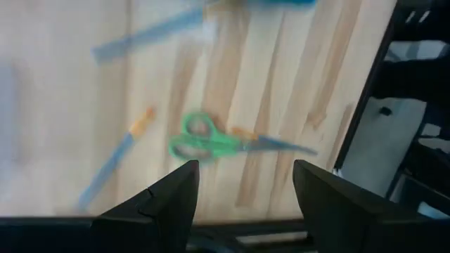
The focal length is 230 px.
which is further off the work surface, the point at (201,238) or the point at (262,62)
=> point at (201,238)
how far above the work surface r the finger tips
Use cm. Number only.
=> 21.0
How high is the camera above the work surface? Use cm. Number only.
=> 29.8
